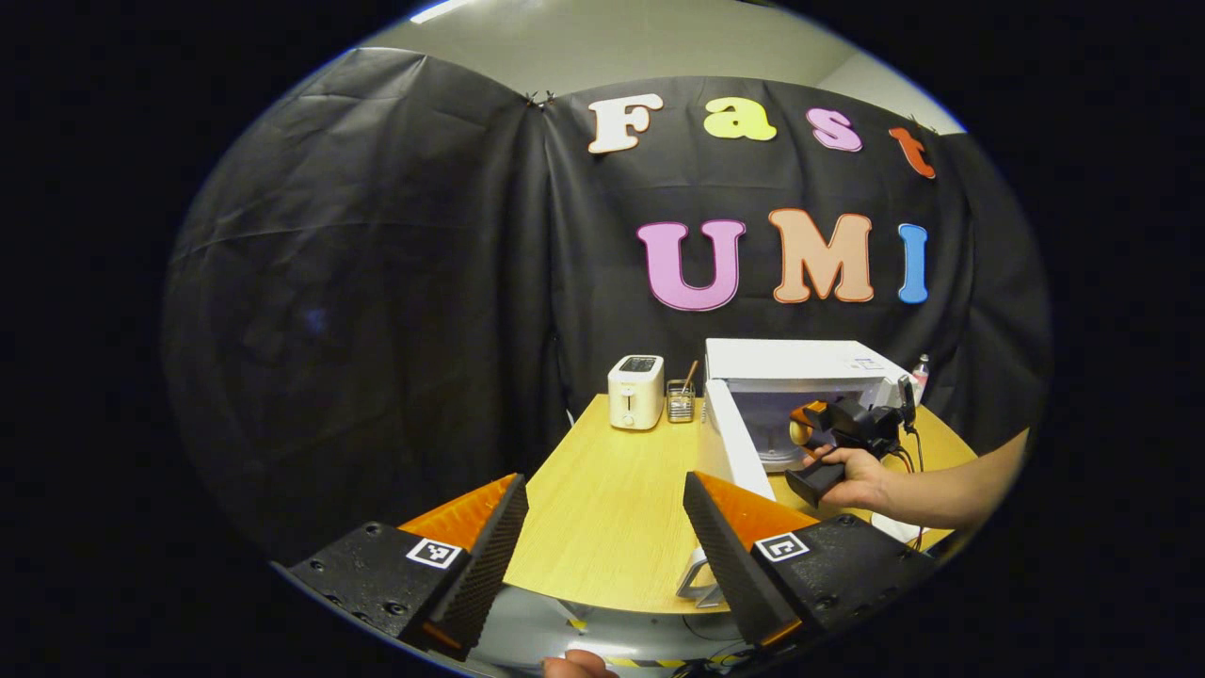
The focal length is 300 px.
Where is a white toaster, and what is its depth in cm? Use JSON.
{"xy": [635, 392], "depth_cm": 67.0}
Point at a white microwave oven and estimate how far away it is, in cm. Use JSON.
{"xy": [800, 363], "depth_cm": 46.2}
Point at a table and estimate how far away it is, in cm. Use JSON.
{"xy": [611, 508], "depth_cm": 44.3}
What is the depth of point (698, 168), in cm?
73.2
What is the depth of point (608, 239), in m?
0.883
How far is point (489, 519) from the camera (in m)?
0.093
